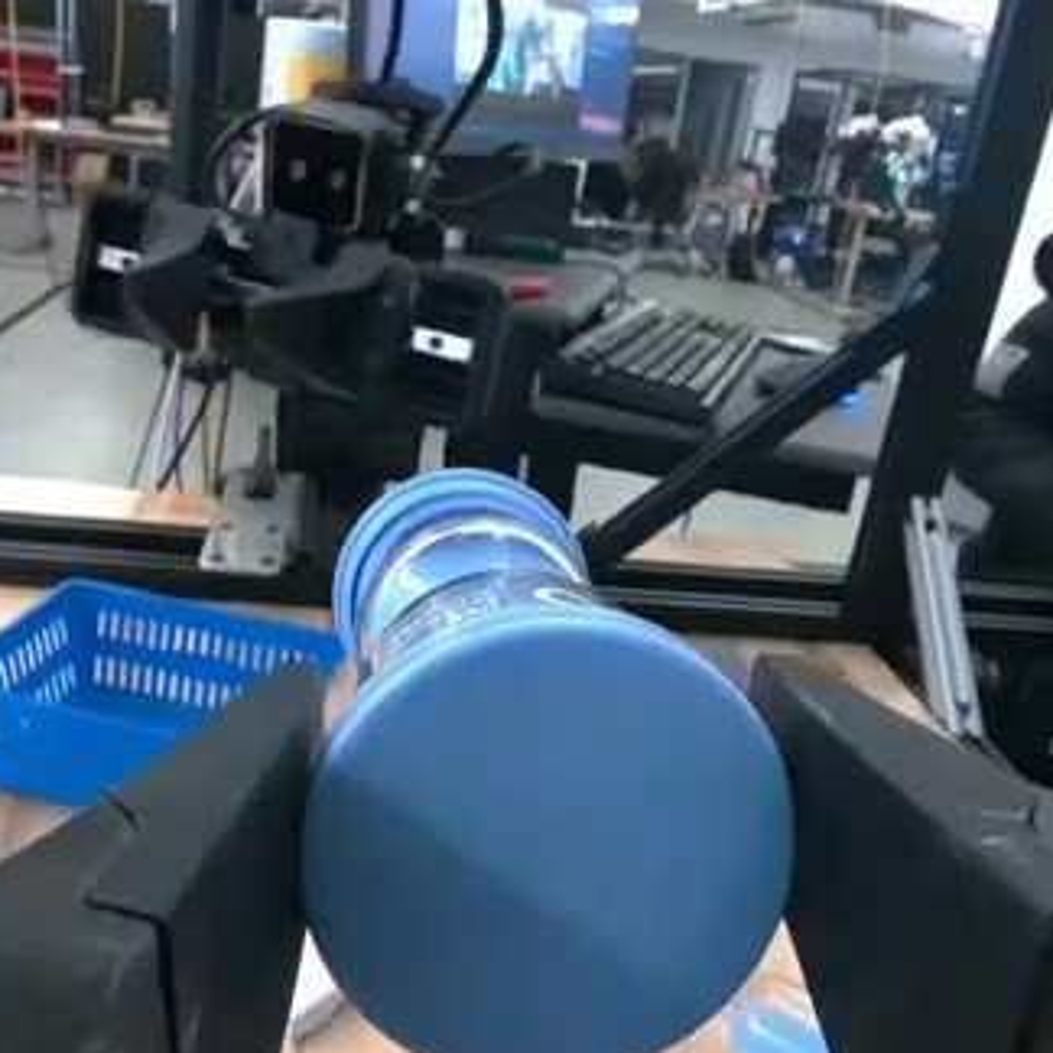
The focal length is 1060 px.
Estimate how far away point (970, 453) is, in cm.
128.8
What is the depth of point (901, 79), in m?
4.22
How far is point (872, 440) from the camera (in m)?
0.94
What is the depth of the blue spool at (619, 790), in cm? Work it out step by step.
Physical size ≈ 4.0 cm
Endpoints: (327, 756), (788, 811)
Size in pixels = √((788 - 327)² + (811 - 756)²) = 464 px
Depth = focal length · physical size / size in pixels = 1060 · 4.0 / 464 = 9.1 cm
